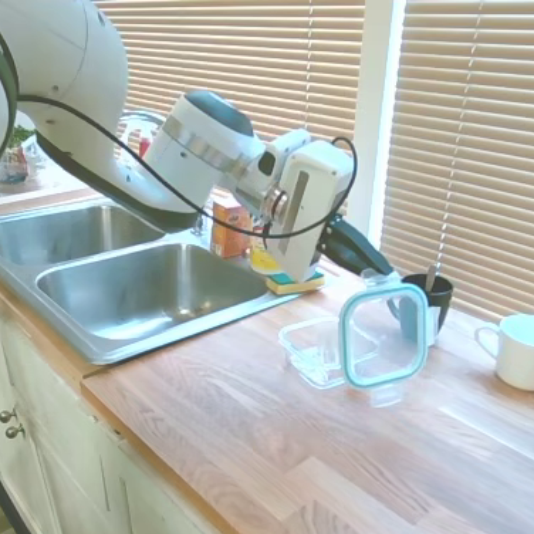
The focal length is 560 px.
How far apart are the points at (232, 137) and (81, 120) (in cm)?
20.4
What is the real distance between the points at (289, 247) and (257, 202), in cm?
8.1
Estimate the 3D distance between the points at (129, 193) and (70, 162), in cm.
9.0
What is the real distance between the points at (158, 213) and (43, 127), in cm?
18.6
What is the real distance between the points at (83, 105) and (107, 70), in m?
0.037
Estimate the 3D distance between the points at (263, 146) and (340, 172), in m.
0.136
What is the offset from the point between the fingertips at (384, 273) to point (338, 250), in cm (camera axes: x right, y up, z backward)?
-5.3, 3.1, -1.8
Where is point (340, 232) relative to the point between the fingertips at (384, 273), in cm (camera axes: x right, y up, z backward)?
-5.5, 5.1, 0.1
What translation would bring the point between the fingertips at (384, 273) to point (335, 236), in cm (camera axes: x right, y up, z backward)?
-5.9, 4.7, -0.9
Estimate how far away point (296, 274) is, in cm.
78.5
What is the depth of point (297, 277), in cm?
78.7
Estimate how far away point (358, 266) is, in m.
0.700
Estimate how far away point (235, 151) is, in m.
0.678
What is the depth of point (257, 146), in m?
0.721
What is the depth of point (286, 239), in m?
0.764
